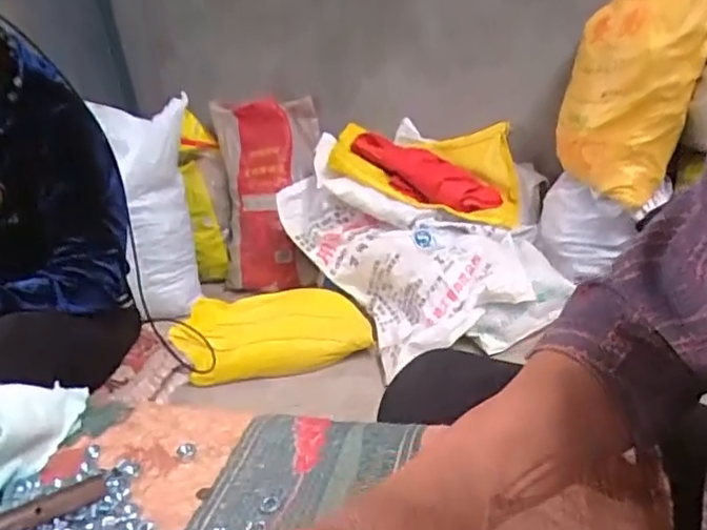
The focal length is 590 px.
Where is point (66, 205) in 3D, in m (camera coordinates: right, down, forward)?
(-0.430, -0.089, 0.893)

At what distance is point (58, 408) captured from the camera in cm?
47.9

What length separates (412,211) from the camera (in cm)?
169.1

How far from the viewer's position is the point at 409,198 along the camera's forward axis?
1696 millimetres

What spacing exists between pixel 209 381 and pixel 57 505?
1.15m

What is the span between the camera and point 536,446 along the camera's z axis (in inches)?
11.37

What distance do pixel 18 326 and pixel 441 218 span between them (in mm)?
1196

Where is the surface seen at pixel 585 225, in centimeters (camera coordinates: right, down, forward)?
(63.3, -10.8, 162.3)

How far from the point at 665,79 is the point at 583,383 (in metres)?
1.46

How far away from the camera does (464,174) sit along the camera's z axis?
1.91m

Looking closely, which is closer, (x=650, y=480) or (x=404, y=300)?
(x=650, y=480)

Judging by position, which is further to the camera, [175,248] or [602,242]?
[175,248]

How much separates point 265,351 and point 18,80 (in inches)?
33.95

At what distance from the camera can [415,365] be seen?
563 mm

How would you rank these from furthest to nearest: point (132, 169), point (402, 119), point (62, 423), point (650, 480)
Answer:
point (402, 119) > point (132, 169) > point (62, 423) > point (650, 480)

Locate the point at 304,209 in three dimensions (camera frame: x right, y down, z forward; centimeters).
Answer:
(-14.4, -16.2, 174.9)

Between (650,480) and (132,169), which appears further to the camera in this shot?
(132,169)

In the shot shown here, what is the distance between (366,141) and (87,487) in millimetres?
1494

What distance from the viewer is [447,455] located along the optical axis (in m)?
0.26

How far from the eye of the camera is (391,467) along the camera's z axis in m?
0.40

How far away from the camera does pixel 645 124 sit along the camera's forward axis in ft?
4.87

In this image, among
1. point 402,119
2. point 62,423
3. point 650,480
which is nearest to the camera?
point 650,480

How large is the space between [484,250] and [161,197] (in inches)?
38.54
